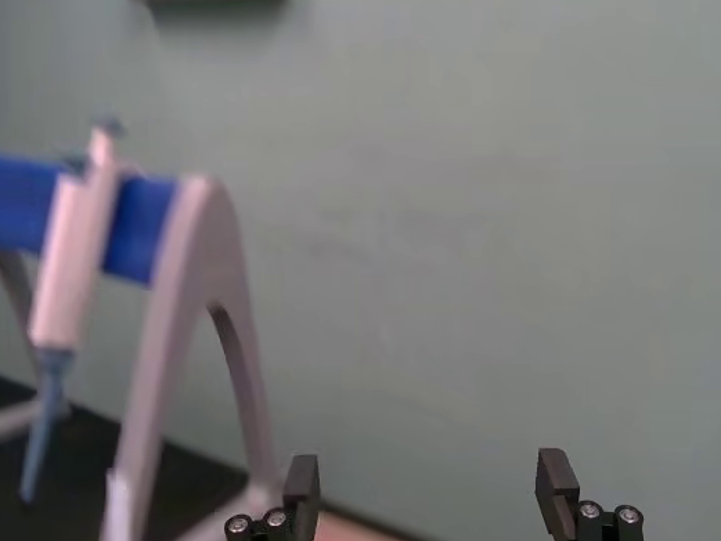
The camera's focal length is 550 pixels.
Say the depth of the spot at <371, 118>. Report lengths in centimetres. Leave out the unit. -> 69.7
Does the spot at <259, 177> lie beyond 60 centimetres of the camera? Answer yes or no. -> Yes.
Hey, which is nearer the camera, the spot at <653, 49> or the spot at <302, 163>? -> spot at <653, 49>
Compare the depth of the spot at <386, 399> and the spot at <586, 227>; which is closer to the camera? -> spot at <586, 227>
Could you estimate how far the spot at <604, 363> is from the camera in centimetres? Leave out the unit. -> 61.0
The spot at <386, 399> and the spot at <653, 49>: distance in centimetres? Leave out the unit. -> 52.9
